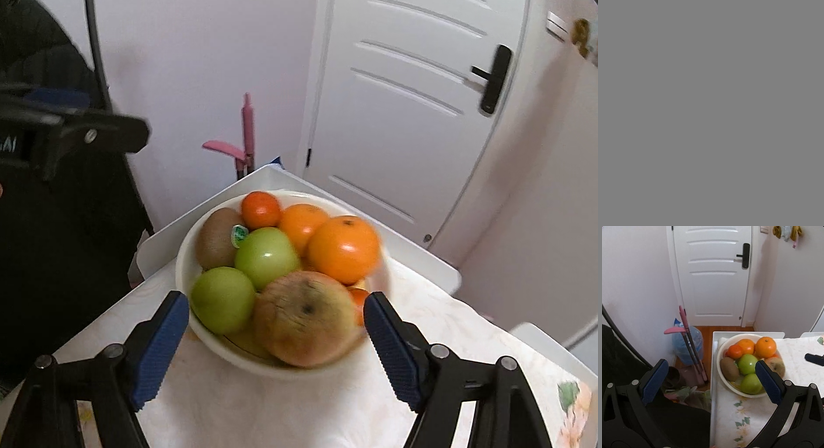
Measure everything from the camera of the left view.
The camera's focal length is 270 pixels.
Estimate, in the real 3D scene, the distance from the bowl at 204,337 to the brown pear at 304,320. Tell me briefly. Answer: approx 2.9 in
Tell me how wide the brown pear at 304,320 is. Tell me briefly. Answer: My estimate is 2.7 in.
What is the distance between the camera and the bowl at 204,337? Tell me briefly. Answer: I'd estimate 6.8 in.
